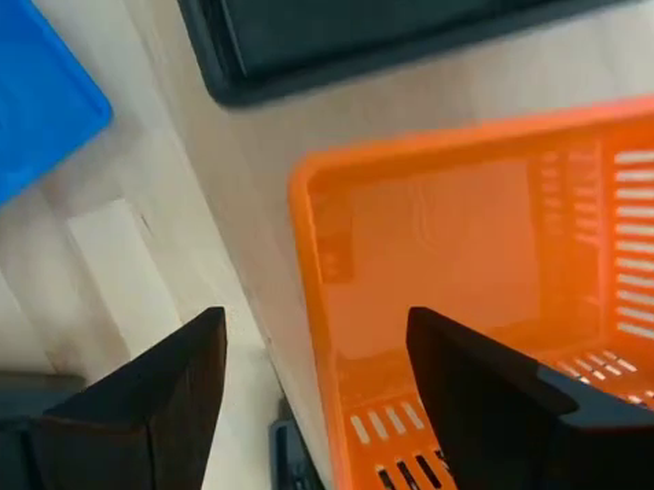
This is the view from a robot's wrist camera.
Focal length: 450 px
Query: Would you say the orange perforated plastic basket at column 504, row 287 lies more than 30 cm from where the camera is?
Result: no
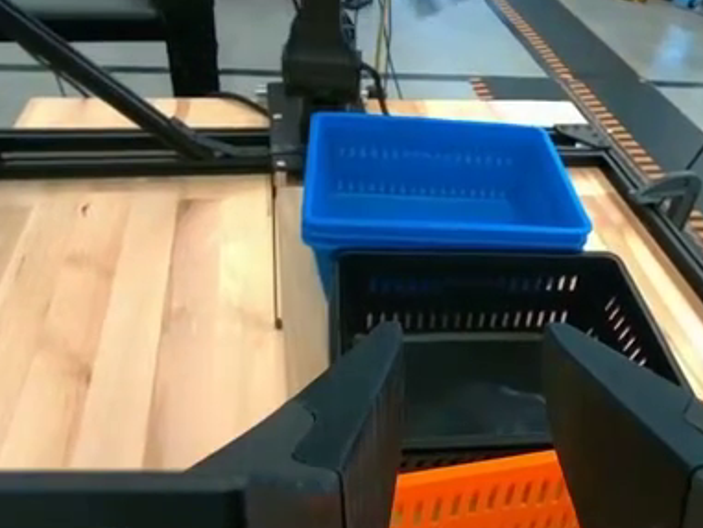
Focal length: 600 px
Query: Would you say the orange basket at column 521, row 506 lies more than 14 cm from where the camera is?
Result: yes
